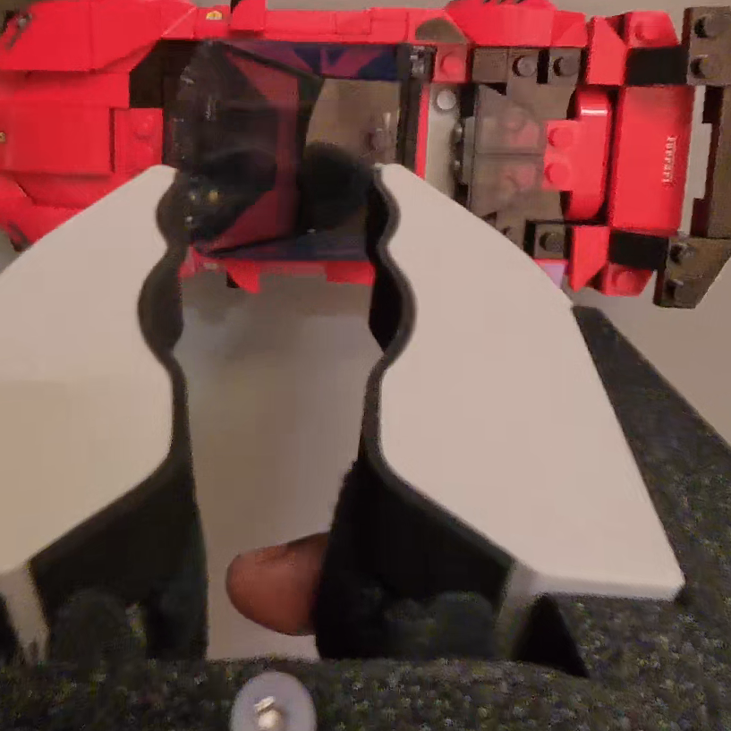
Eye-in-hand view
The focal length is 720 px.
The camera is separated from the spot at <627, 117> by 16.0 centimetres.
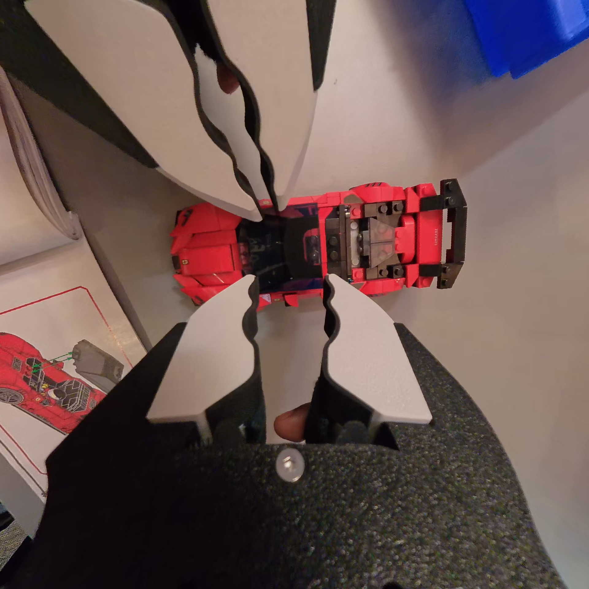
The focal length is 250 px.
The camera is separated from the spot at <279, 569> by 3.8 centimetres.
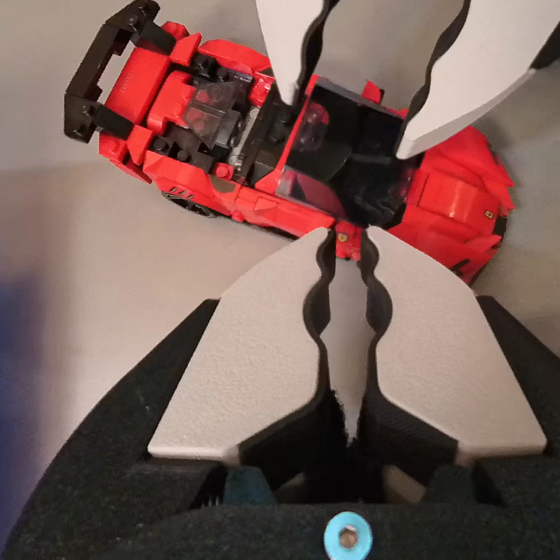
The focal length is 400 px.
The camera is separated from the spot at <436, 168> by 15.1 centimetres.
